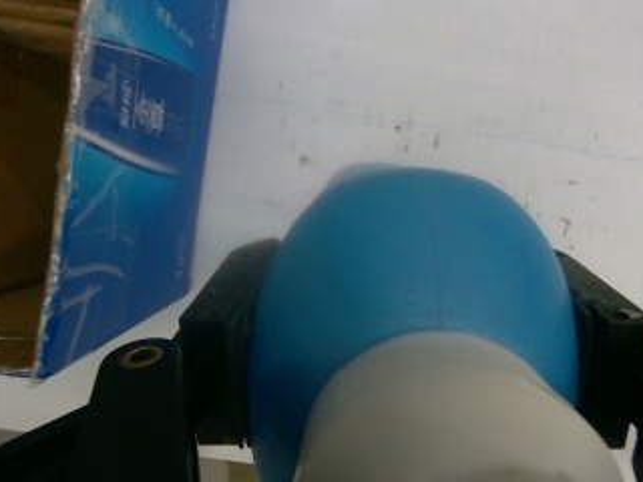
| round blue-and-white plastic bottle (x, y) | (412, 292) |
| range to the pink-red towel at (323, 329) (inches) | can't see any pink-red towel |
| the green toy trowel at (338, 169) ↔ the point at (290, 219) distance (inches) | not in the image |
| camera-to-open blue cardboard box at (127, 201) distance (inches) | 9.0 |
